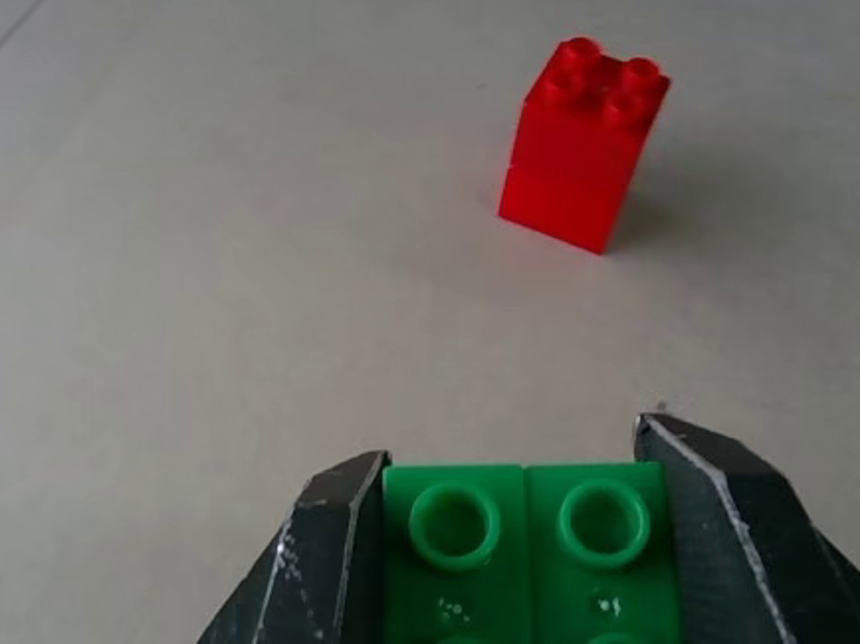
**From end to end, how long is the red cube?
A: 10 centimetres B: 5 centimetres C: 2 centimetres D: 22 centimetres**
B

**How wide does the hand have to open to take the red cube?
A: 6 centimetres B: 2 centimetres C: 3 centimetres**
C

